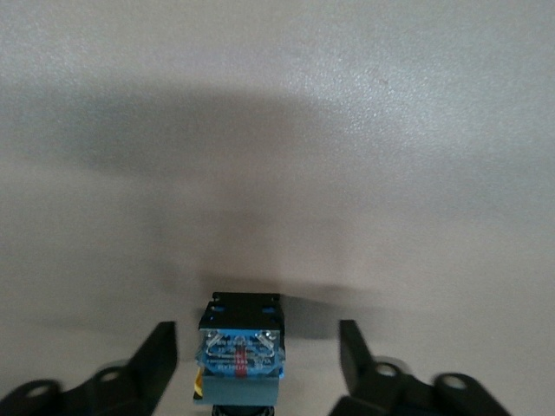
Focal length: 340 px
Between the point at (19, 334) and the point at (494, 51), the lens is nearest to the point at (494, 51).
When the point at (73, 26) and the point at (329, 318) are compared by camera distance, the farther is the point at (329, 318).
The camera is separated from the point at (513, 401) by 6.6 inches.
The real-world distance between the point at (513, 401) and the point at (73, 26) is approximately 10.2 inches.
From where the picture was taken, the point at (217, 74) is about 5.0 inches away.
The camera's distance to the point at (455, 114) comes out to 5.1 inches.
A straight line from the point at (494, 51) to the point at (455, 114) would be 1.0 inches long.
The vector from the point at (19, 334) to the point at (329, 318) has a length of 5.9 inches.
